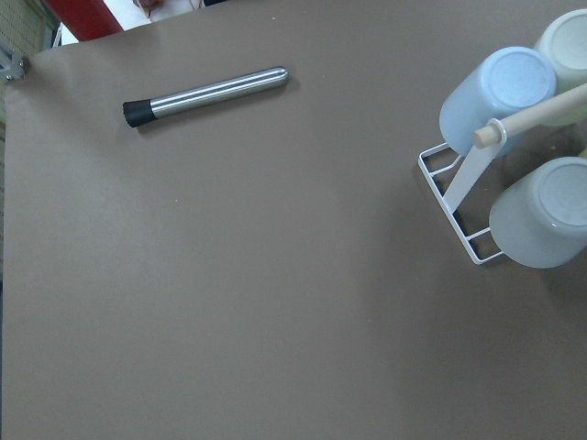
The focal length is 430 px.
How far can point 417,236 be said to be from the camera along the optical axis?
17.77 inches

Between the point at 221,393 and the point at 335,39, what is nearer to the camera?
the point at 221,393

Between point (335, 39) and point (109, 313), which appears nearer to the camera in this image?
point (109, 313)

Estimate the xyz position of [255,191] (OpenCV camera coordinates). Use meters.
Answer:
(-0.045, -0.036, 0.495)

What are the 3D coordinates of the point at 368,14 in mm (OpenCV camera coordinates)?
(95, -267, 545)

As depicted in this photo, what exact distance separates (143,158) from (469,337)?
0.422 meters

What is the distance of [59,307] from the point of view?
0.487 meters

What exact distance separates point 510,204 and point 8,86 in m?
0.653

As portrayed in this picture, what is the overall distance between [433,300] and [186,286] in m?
0.263

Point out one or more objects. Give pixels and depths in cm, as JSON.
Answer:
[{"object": "rack", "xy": [466, 177], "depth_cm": 37.0}]

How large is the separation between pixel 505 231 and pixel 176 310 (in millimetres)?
334

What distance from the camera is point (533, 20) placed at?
0.508m

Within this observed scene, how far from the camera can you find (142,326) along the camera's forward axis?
0.466 meters

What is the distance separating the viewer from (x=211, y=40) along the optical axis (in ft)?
1.868

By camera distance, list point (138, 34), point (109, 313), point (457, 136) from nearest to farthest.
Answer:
point (457, 136) → point (109, 313) → point (138, 34)

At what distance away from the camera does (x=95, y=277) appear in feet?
1.614

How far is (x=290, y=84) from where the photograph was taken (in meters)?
0.531

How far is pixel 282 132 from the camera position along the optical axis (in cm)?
51.2
